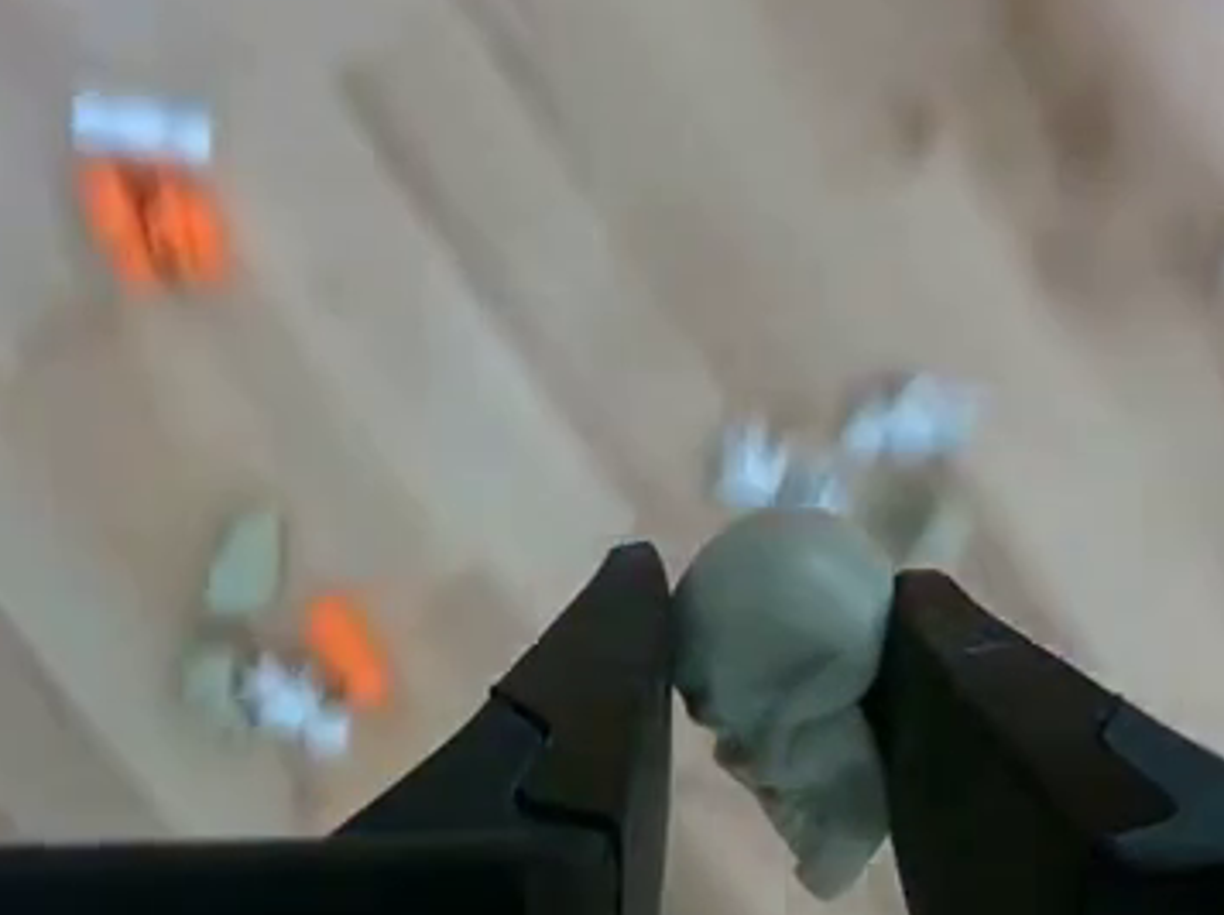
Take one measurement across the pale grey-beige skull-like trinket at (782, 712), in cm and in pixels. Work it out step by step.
Actual span ~ 3.1 cm
Edges: (780, 833), (788, 507)
Span in pixels = sqrt((788 - 780)**2 + (833 - 507)**2) = 326 px
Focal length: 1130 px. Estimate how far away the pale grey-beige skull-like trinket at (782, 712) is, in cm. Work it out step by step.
Depth = focal length * actual span / span in pixels = 1130 * 3.1 / 326 = 10.7 cm
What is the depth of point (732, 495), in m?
0.323
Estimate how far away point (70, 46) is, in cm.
30.8
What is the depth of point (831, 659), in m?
0.098
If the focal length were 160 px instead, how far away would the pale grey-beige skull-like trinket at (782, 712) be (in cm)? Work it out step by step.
Depth = focal length * actual span / span in pixels = 160 * 3.1 / 326 = 1.5 cm
